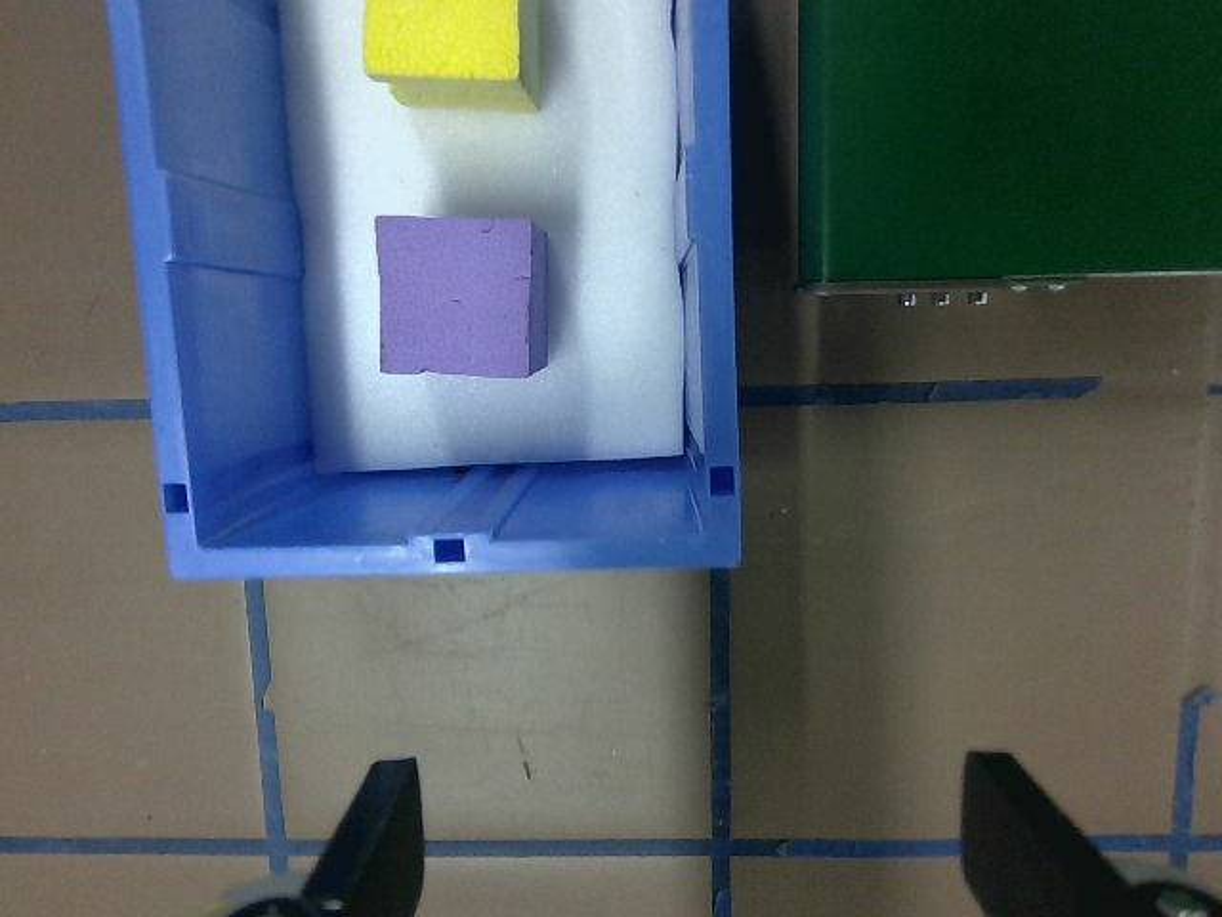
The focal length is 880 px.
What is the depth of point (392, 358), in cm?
31.0
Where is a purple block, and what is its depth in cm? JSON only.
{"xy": [461, 293], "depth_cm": 30.4}
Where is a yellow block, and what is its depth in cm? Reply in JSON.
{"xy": [443, 50], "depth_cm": 29.3}
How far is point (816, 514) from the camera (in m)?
0.397
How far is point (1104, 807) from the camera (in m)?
0.413
